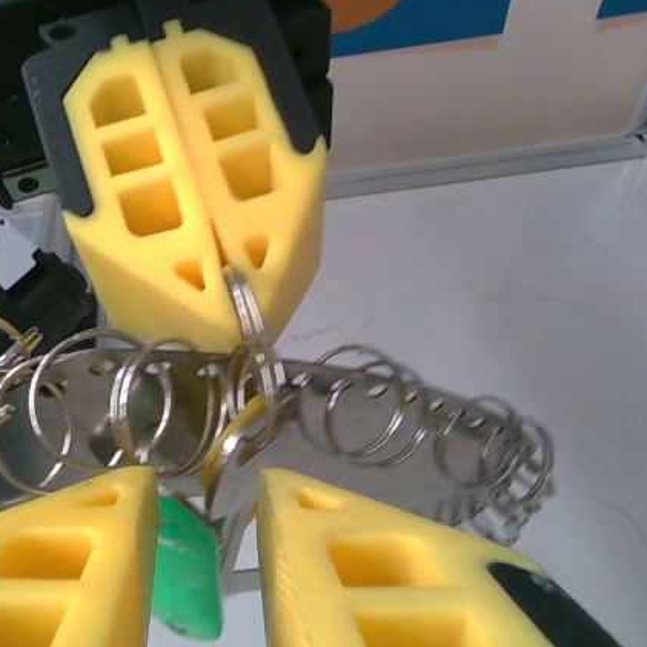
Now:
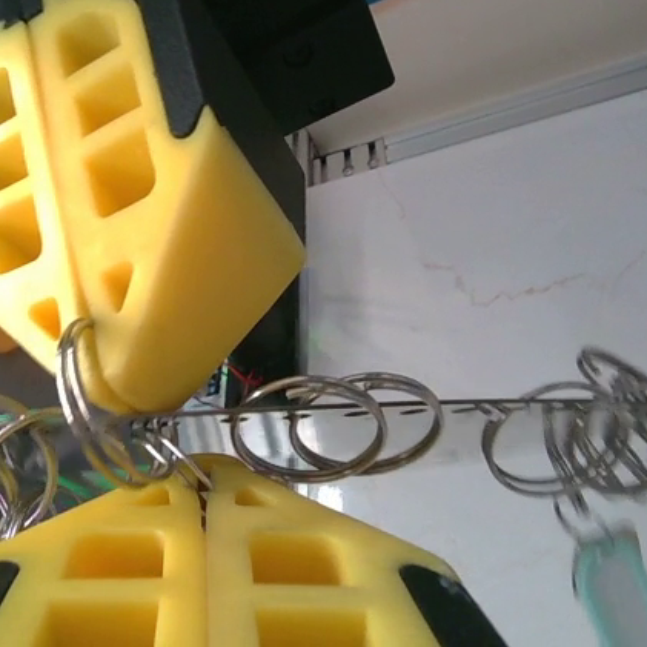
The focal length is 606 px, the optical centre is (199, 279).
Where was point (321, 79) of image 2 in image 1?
moved
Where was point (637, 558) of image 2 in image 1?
hidden
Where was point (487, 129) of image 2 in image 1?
hidden
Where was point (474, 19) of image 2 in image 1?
hidden
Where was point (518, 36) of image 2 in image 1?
hidden
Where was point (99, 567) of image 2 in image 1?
on the gripper
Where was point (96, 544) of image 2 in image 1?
on the gripper
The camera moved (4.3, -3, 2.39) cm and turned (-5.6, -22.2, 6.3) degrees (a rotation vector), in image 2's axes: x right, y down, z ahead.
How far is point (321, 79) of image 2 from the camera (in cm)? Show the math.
In image 1: it moved, so can't triangulate
Depth by eye ≈ 13.0 cm
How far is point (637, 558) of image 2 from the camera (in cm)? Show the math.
In image 1: hidden, so can't triangulate
Depth by eye ≈ 36.2 cm
